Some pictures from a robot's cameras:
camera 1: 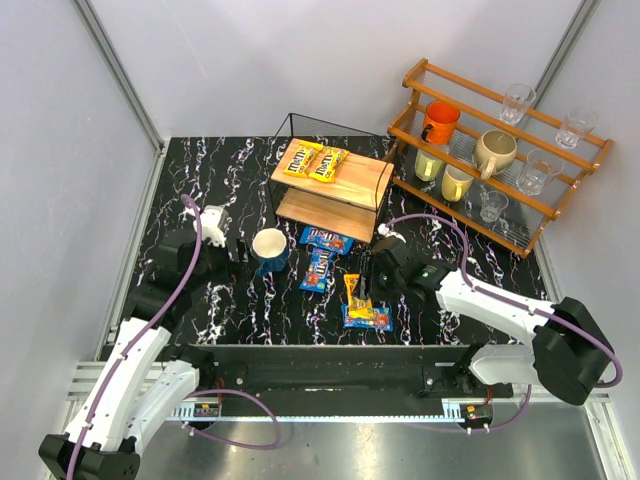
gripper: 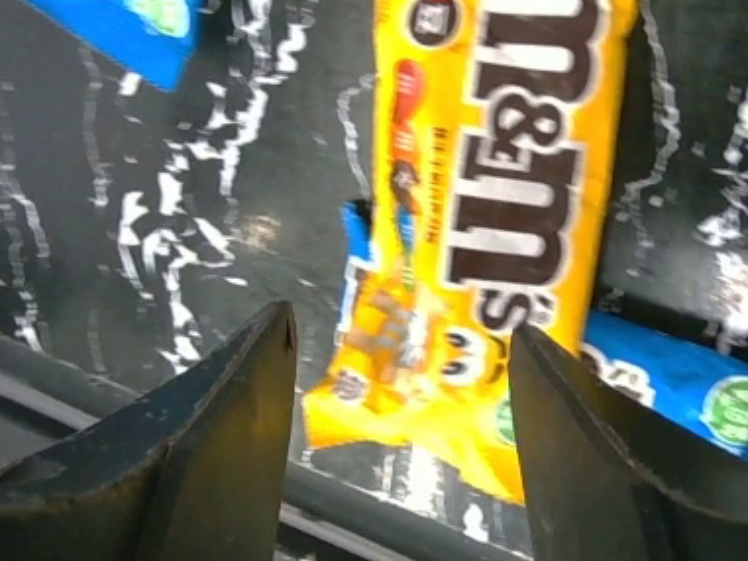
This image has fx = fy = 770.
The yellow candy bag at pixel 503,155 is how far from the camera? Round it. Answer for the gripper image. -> About 17 cm from the camera.
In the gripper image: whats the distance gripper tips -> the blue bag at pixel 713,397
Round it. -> It's 8 cm.
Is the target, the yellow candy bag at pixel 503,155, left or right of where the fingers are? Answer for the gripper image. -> Looks like right.
